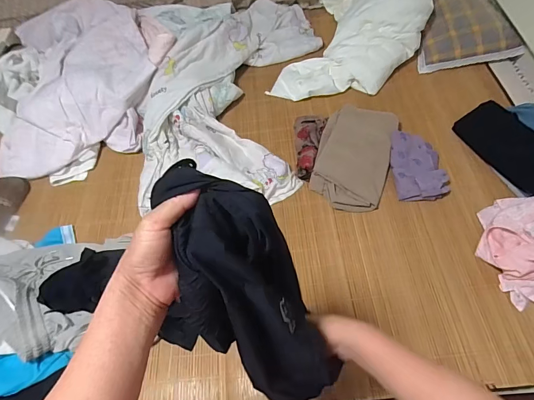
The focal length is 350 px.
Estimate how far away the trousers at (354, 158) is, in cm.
103.1
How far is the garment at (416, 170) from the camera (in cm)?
102.6
